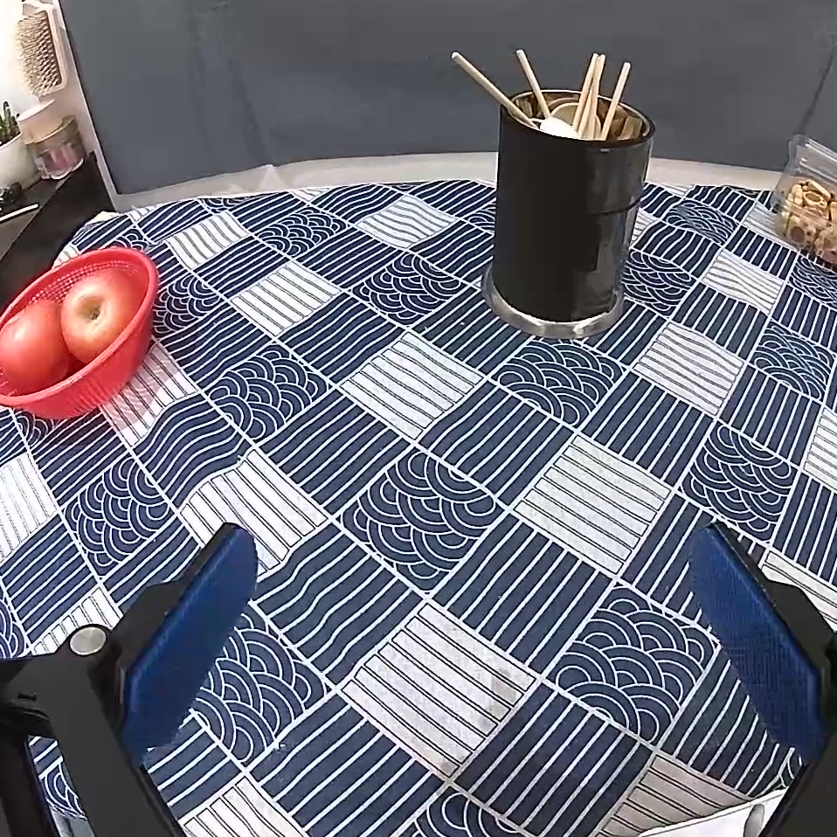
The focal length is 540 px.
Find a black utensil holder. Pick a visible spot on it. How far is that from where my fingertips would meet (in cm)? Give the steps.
Where the fingertips would meet: pixel (467, 517), depth ≈ 13.1 cm
Black utensil holder: pixel (570, 218), depth ≈ 33.6 cm
Forward = object depth - fingertip depth = 33.6 - 13.1 = 20.5 cm
Right of the fingertips ≈ 6.6 cm
Down from the fingertips ≈ -13.8 cm
Distance = sqrt(forward^2 + right^2 + down^2) = sqrt(20.5^2 + 6.6^2 + (-13.8)^2) = 25.6 cm
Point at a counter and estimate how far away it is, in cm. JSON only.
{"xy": [436, 472], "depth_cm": 33.0}
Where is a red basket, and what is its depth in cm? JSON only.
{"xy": [69, 342], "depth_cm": 32.3}
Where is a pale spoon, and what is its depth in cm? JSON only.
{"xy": [557, 125], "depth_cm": 31.9}
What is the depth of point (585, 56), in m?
0.513
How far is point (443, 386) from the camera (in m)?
0.375
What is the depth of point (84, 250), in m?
0.473
